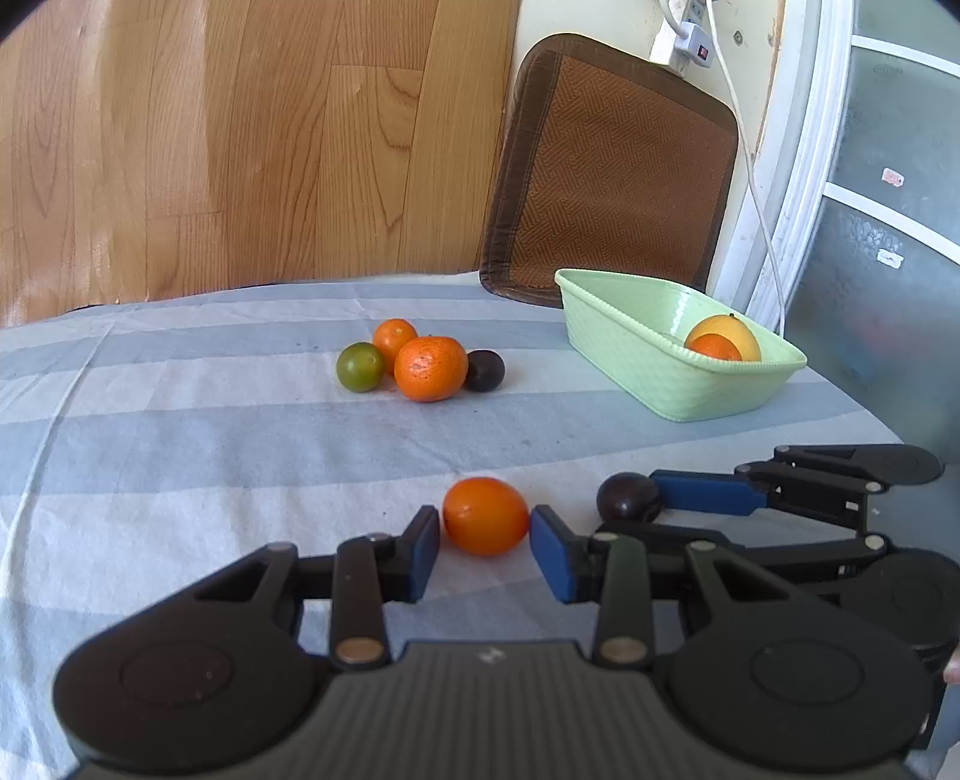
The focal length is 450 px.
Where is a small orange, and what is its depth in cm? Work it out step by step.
Pixel: (486, 516)
Endpoints: (485, 477), (485, 557)
Size in pixels = 557 − 477 = 80 px
True size ≈ 2.8 cm
Depth = focal length × true size ÷ size in pixels = 450 × 2.8 ÷ 80 = 15.8 cm
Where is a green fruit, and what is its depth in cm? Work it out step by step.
Pixel: (360, 366)
Endpoints: (335, 367), (385, 367)
Size in pixels = 385 − 335 = 50 px
True size ≈ 2.7 cm
Depth = focal length × true size ÷ size in pixels = 450 × 2.7 ÷ 50 = 24.3 cm
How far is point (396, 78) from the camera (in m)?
0.33
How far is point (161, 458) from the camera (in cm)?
16.5
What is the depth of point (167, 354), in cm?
24.1
